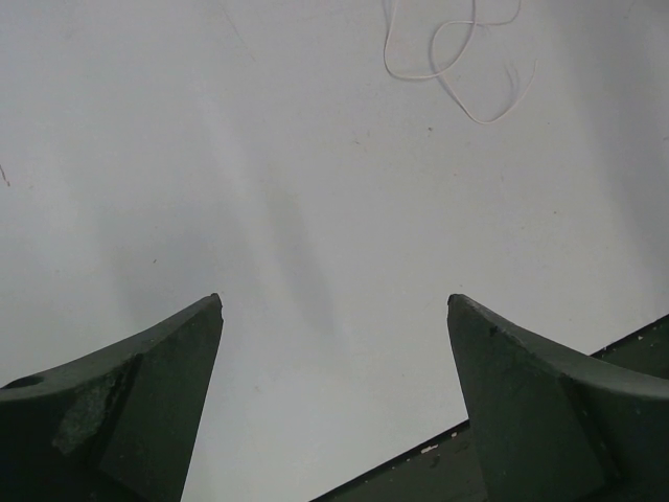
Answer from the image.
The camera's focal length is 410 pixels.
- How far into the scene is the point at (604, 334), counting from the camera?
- 15.1 inches or so.
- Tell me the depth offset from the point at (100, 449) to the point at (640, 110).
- Approximately 13.7 inches.
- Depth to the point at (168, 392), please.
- 4.1 inches from the camera.
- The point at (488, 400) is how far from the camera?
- Maybe 4.3 inches.
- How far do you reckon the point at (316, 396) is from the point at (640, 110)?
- That's roughly 17.1 inches.
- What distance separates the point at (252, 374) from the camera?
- Maybe 12.3 inches.
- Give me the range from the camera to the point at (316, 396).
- Close to 12.6 inches.
